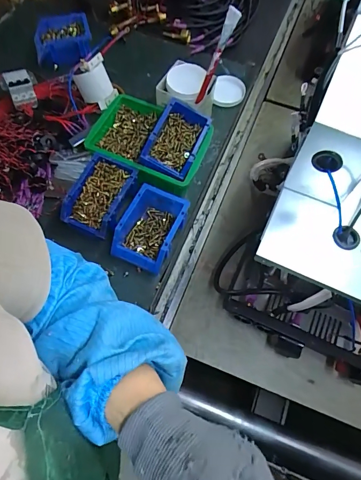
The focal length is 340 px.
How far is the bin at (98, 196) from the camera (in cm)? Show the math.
Endpoints: (113, 160), (80, 230)
Physical span: about 16.5 cm
Span in pixels = sqrt((113 - 80)^2 + (230 - 160)^2) = 77 px
Depth = focal length * physical span / span in pixels = 340 * 16.5 / 77 = 72.9 cm
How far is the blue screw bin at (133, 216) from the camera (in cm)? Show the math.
Endpoints: (166, 192), (130, 263)
Physical span: about 16.4 cm
Span in pixels = sqrt((166 - 130)^2 + (263 - 192)^2) = 80 px
Depth = focal length * physical span / span in pixels = 340 * 16.4 / 80 = 69.7 cm
